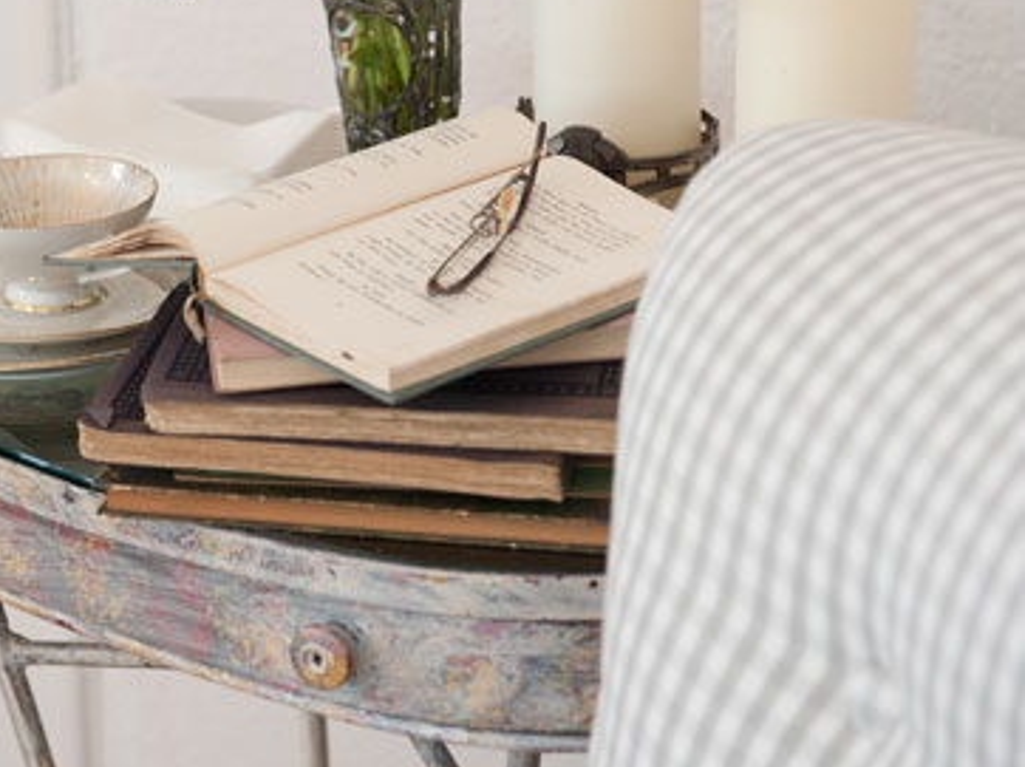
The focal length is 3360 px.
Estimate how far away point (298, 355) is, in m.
1.371
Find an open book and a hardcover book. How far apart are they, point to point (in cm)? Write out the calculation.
Open book: at (392, 241), depth ≈ 145.4 cm
Hardcover book: at (414, 425), depth ≈ 136.3 cm
Offset in the image plane ≈ 7.3 cm
Depth offset = 145.4 - 136.3 = 9.1 cm
Total distance = sqrt(offset in the image plane^2 + depth offset^2) = sqrt(7.3^2 + 9.1^2) = 11.7 cm
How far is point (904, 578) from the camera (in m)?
1.136
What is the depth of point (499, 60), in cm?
196.9
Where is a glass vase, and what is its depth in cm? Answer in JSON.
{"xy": [389, 4], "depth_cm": 160.3}
